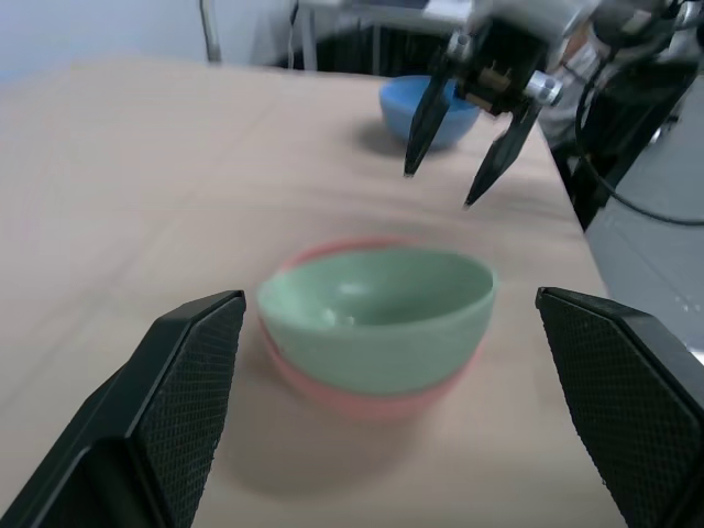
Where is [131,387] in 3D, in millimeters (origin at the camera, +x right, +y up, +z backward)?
(-32, -17, -62)

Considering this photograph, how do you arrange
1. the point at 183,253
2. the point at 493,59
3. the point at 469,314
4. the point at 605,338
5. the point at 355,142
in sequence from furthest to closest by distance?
the point at 355,142, the point at 183,253, the point at 493,59, the point at 469,314, the point at 605,338

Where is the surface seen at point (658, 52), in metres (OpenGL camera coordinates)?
(0.252, 0.177, -0.352)

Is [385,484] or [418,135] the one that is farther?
[418,135]

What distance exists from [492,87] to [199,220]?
0.914 ft

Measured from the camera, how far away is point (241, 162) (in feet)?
1.654

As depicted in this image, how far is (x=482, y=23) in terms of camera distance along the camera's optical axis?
266mm

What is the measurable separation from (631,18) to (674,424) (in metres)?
0.387

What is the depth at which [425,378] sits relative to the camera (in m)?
0.212

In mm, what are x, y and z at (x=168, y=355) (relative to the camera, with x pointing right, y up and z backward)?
(-28, -14, -67)

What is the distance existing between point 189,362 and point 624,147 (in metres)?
1.061

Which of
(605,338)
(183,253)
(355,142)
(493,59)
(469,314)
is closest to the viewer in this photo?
(605,338)

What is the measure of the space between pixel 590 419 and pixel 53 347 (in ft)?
1.091

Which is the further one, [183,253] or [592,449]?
[183,253]

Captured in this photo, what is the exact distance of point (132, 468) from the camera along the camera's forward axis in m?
0.058

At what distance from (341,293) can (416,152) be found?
117mm

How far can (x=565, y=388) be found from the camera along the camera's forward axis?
89mm

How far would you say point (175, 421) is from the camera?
65mm

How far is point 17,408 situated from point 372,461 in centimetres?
21.8

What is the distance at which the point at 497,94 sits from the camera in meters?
0.282

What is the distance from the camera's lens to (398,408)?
23.6 cm

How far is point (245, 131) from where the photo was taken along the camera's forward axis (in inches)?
22.50

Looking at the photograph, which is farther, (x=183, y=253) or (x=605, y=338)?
(x=183, y=253)
